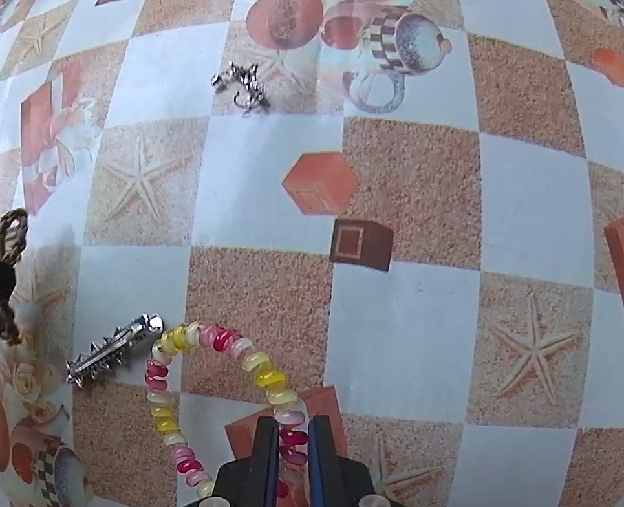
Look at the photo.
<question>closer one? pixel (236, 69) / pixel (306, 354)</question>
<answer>pixel (306, 354)</answer>
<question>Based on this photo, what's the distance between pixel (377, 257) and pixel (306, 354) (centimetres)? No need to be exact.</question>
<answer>approx. 5 cm</answer>
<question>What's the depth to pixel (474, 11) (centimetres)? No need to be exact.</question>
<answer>approx. 19 cm</answer>
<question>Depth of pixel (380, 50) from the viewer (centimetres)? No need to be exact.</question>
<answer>approx. 19 cm</answer>
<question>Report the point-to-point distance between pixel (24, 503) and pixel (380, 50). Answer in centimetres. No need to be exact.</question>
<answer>approx. 33 cm</answer>
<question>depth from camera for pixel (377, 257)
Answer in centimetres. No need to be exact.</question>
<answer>approx. 17 cm</answer>
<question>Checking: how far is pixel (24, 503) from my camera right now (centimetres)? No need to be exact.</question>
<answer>approx. 16 cm</answer>
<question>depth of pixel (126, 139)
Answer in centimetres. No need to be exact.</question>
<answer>approx. 19 cm</answer>
